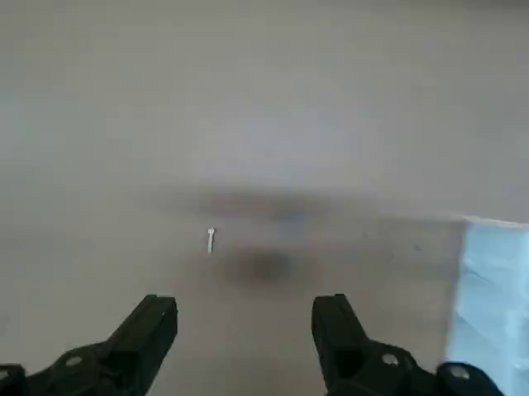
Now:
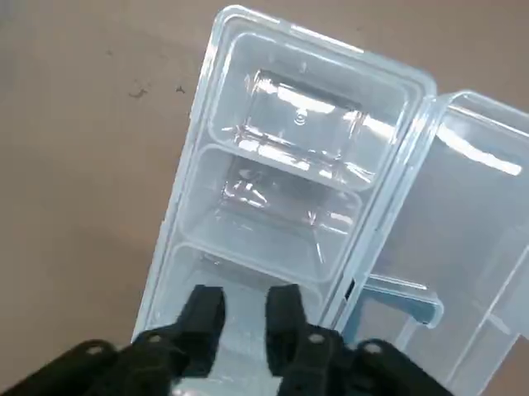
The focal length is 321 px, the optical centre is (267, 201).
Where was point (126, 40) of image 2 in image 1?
[376, 226]
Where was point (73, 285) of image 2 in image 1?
out of view
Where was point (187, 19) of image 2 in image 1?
[415, 204]
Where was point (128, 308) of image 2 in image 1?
out of view
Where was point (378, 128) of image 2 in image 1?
out of view
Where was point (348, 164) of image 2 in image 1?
out of view
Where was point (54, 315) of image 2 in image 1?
out of view
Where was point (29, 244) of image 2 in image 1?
[315, 383]
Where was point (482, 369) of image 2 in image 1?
out of view
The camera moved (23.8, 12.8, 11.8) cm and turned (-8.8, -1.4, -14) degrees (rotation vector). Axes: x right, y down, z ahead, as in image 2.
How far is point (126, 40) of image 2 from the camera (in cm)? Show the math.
In image 1: (376, 226)
Lens distortion: small
Corrected for the turn = (376, 226) rotated by (8.8, 1.4, 14) degrees = (381, 204)
Disparity in x = 381 - 126 = 255 px
Pixels from centre = 381 - 267 = 114 px
Depth = (focal length * move right - pixels from centre * move ahead) / disparity = (321 * 23.8 - 114 * 11.8) / 255 = (7639.8 - 1345.2) / 255 = 6294.6 / 255 = 24.7 cm
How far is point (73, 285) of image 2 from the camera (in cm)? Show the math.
In image 1: out of view, so can't triangulate
Depth by eye ~ 29.7 cm
